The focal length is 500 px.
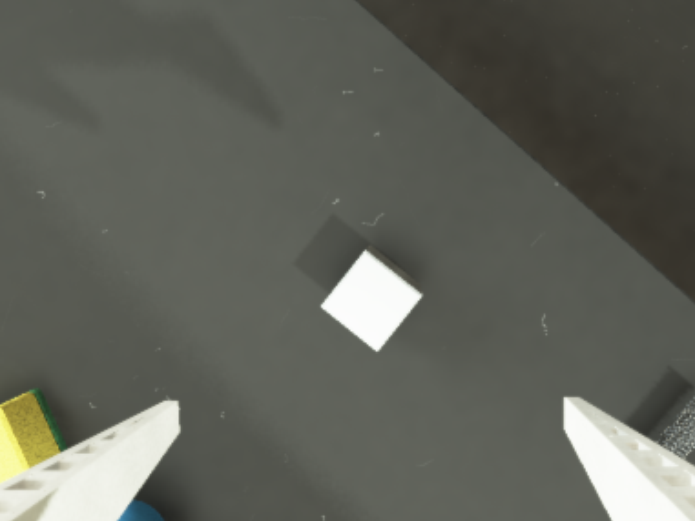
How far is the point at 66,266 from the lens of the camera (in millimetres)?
362

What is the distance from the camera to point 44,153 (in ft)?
1.166

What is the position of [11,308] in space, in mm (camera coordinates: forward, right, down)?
(370, -227, 30)

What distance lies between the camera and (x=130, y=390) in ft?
1.202

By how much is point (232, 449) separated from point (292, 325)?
0.308 ft

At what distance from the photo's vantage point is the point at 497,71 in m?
0.535

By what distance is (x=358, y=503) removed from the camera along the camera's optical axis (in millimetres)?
356

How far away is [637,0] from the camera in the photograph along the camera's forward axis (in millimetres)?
268

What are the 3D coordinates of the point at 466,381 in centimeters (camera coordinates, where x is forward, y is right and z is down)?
(33.8, 8.1, 8.0)

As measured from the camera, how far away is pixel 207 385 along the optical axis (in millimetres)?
359

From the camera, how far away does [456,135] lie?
0.320m

